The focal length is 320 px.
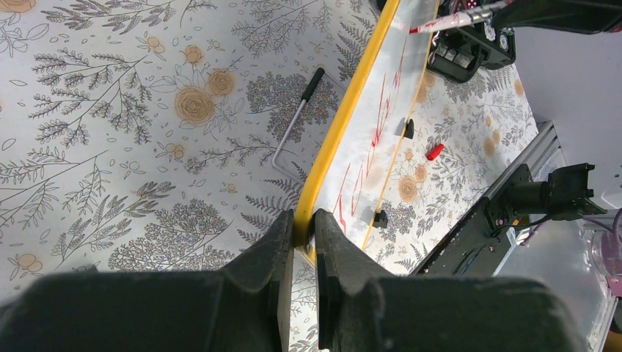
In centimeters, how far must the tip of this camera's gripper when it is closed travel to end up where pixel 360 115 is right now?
6.1

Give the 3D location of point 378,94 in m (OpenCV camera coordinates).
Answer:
(0.041, -0.053, 0.196)

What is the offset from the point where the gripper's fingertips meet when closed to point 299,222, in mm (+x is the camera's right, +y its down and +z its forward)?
(-3, -1, -20)

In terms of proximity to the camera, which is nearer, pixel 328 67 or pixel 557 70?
pixel 328 67

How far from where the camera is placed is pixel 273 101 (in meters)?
0.377

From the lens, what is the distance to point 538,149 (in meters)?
0.745

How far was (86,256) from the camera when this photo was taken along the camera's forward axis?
0.264 metres

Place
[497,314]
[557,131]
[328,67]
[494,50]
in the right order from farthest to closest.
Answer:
[557,131] → [494,50] → [328,67] → [497,314]

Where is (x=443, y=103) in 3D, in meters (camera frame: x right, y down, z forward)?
(0.233, -0.135, 0.559)

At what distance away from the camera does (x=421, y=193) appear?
1.646 ft

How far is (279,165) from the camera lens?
0.372m

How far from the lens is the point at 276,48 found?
38.7cm

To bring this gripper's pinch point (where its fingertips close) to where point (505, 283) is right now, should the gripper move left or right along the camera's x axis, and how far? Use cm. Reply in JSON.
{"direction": "right", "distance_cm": 2.3}

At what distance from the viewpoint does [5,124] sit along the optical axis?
24.7 centimetres

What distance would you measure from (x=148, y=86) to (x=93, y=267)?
173 millimetres

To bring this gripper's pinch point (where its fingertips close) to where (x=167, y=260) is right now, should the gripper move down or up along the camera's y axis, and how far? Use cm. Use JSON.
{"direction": "down", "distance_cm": 5.8}

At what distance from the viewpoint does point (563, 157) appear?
821 millimetres

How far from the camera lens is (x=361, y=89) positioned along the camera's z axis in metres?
0.151

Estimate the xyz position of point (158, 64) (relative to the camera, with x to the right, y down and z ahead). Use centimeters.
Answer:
(-15.4, -11.4, 31.1)

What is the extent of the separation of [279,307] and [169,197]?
0.267m

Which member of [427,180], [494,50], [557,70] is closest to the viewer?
[427,180]

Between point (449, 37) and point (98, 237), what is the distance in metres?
0.581

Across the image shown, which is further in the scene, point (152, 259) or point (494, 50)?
point (494, 50)

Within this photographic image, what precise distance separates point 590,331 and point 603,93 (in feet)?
1.913

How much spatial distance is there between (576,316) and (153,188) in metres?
0.962

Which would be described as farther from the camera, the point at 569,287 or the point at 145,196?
the point at 569,287

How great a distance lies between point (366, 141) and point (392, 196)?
0.920ft
